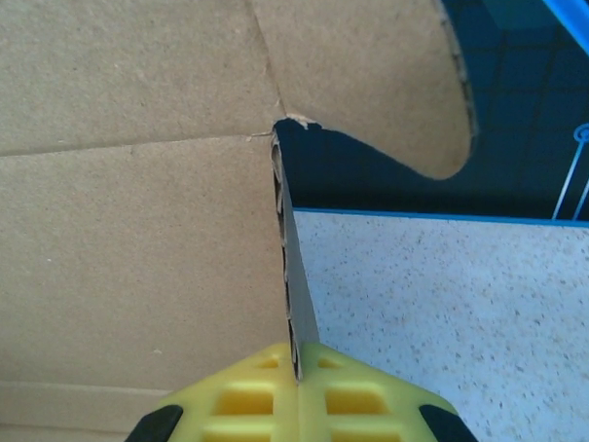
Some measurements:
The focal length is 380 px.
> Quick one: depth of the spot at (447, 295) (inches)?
12.6 inches
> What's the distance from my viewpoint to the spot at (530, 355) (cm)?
27.2 centimeters
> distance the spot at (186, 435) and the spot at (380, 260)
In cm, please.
32.1 centimeters
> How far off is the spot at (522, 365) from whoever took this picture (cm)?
26.7 centimeters
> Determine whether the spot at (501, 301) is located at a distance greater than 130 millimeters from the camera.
yes
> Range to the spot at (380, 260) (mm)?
361 millimeters
